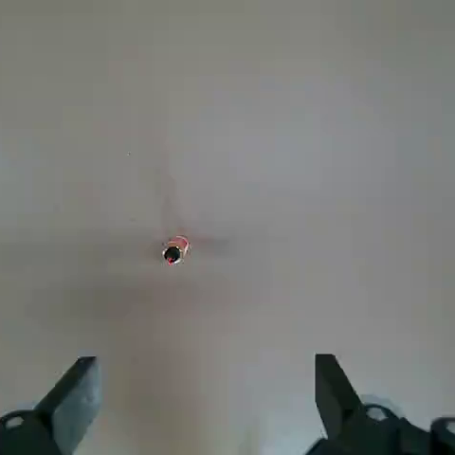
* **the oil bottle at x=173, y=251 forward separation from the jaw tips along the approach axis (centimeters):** 40.6
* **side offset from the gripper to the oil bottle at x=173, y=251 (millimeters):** 80 to the left
